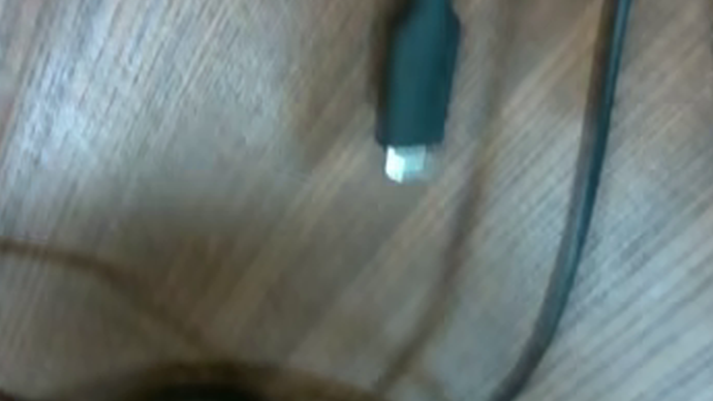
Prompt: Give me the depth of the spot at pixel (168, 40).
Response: About 11.8 cm

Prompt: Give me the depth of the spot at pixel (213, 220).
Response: About 14.0 cm

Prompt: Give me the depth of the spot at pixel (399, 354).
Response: About 15.6 cm

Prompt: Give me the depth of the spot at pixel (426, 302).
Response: About 14.5 cm

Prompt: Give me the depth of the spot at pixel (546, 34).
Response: About 10.8 cm

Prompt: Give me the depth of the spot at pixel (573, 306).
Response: About 14.1 cm

